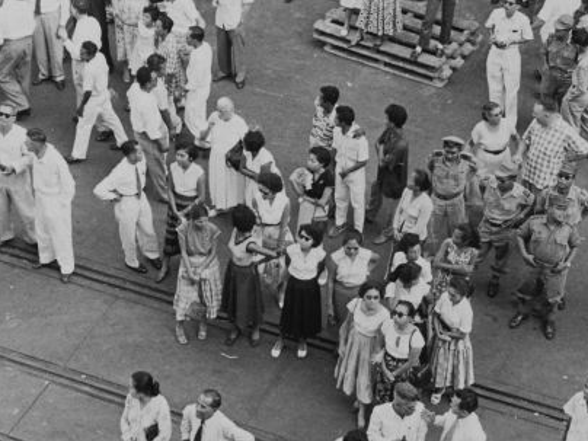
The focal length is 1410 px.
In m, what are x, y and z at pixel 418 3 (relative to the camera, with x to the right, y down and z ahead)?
(1.57, -2.74, 17.84)

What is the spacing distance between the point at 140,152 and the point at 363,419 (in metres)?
3.36

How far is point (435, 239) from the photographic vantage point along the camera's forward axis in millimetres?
13807

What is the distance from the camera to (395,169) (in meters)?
14.6

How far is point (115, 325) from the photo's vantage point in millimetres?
13802

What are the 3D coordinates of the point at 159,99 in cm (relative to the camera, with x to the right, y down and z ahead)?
(-144, -129, 1502)

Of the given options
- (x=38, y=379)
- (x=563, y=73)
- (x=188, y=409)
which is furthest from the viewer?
(x=563, y=73)

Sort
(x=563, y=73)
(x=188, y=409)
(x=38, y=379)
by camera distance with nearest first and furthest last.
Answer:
(x=188, y=409), (x=38, y=379), (x=563, y=73)

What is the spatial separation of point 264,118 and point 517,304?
412 cm

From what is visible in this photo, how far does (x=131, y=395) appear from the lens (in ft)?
36.1

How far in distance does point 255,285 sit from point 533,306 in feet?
9.08

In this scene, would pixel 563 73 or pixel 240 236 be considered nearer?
pixel 240 236

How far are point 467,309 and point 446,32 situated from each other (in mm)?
5818

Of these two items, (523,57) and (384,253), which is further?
(523,57)

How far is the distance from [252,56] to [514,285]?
16.7 feet

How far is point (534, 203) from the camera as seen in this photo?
46.3ft

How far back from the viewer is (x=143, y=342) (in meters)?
13.6

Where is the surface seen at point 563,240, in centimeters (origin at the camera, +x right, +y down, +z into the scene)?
(251, 19, 1319)

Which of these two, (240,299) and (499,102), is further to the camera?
(499,102)

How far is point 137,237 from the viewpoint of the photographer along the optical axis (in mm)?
14209

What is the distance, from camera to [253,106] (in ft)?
54.8

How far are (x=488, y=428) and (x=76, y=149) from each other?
5.73 metres

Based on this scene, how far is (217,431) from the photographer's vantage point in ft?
36.1
